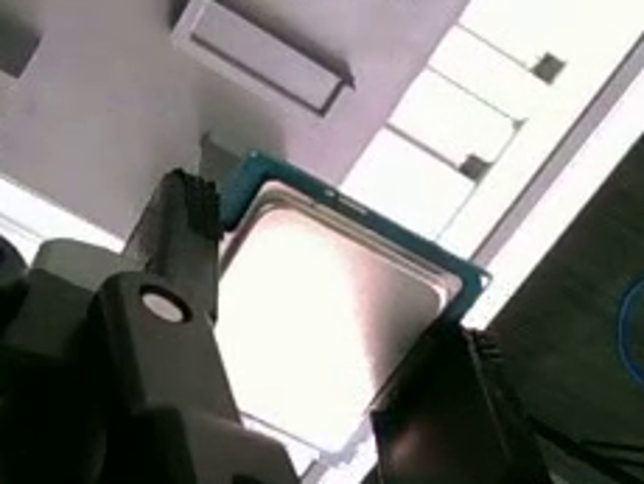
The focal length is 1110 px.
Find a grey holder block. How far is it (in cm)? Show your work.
Location: (214, 34)
Endpoints: (179, 14), (333, 106)
Size in the image = sqrt((333 - 179)^2 + (106 - 14)^2) = 179 px
Actual size: about 5.5 cm
Distance = focal length * actual size / size in the image = 1110 * 5.5 / 179 = 34.1 cm
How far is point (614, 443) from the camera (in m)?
1.467
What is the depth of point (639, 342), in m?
1.391
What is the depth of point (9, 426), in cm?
11.2
